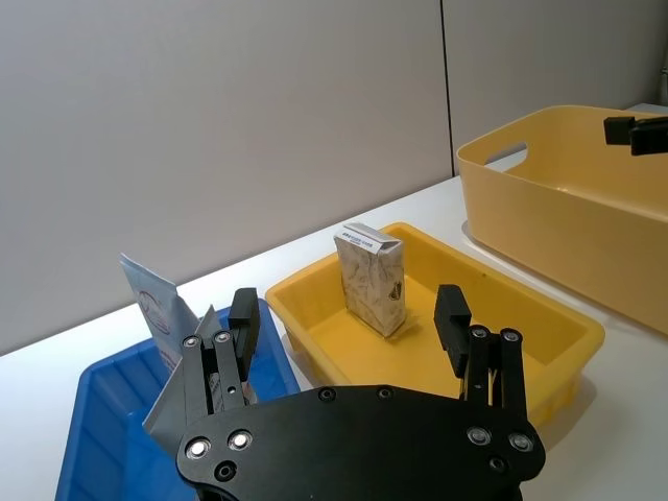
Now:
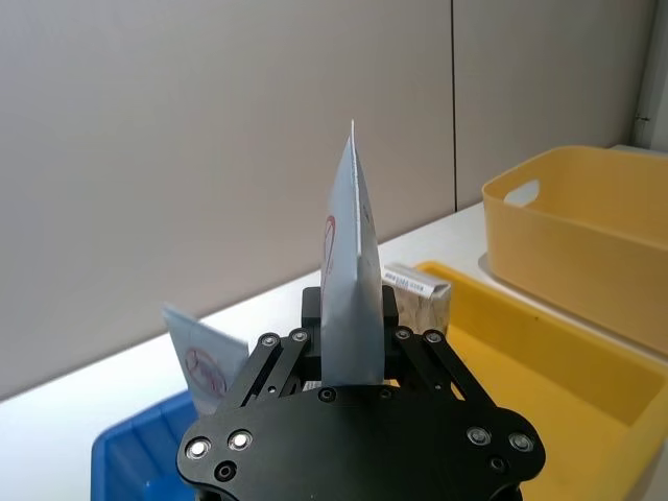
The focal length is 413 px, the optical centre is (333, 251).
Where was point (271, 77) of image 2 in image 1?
[248, 47]
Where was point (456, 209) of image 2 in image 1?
[454, 173]
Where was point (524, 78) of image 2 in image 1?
[524, 36]
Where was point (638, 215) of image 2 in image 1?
[626, 176]
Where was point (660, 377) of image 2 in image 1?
[581, 326]
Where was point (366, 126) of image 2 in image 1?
[350, 92]
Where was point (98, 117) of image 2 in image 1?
[85, 91]
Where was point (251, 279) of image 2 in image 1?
[242, 241]
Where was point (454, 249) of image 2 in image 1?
[442, 214]
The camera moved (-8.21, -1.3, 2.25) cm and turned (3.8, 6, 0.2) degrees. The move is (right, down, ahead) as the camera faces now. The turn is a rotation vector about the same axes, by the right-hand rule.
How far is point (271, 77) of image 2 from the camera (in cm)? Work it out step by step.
In image 1: (248, 47)
Lens distortion: small
With the camera's turn undone = (248, 47) rotated by (-3.8, -6, -0.2) degrees = (204, 75)
Shift in x = 204 - 271 = -67 px
Pixels from centre = 204 - 333 = -129 px
Depth = (focal length * move right - pixels from centre * move ahead) / shift = (413 * (-8.21) - (-129) * 2.25) / (-67) = (-3390.73 - (-290.25)) / (-67) = -3100.48 / (-67) = 46.3 cm
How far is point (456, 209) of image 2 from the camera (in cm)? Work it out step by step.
In image 1: (454, 173)
Lens distortion: small
With the camera's turn undone = (454, 173) rotated by (-3.8, -6, -0.2) degrees = (407, 202)
Shift in x = 407 - 456 = -49 px
Pixels from centre = 407 - 333 = 74 px
Depth = (focal length * move right - pixels from centre * move ahead) / shift = (413 * (-8.21) - 74 * 2.25) / (-49) = (-3390.73 - 166.5) / (-49) = -3557.23 / (-49) = 72.6 cm
